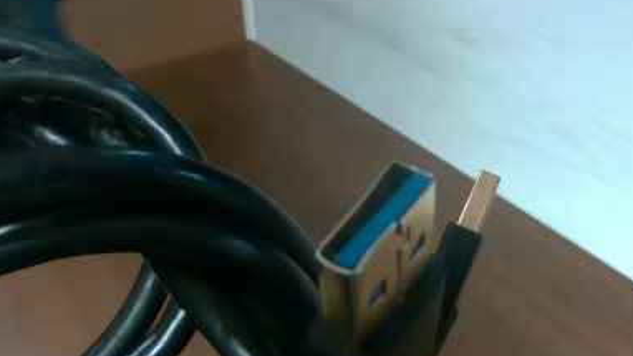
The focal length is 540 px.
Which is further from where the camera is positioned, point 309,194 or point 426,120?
point 426,120

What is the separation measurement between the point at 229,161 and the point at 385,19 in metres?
0.283

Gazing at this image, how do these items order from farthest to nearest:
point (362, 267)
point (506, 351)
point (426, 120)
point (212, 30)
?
point (212, 30) > point (426, 120) > point (506, 351) > point (362, 267)

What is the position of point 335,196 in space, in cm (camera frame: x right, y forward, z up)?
(2.5, 67.1, -2.4)

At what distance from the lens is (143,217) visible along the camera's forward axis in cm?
7.9

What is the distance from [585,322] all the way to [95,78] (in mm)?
522

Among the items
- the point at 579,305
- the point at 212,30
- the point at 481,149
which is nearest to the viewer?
the point at 579,305

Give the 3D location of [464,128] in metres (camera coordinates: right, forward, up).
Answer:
(0.188, 0.674, 0.062)

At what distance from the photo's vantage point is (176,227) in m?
0.080

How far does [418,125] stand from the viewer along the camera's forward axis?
0.747 meters

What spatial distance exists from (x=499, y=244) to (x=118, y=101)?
1.825ft

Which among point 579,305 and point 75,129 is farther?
point 579,305

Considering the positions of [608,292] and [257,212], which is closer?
[257,212]

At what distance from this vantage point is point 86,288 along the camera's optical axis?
0.554m

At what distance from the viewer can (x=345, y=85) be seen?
2.842ft

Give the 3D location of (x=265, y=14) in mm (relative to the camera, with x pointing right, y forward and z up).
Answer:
(-88, 1005, 294)

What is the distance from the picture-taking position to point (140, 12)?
0.940m

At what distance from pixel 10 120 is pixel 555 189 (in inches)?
22.98

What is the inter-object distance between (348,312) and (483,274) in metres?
0.522

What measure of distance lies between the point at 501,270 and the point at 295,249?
51.8cm

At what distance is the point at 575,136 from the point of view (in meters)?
0.542

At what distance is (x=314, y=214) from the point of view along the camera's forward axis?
0.642m

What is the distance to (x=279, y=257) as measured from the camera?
0.084 metres
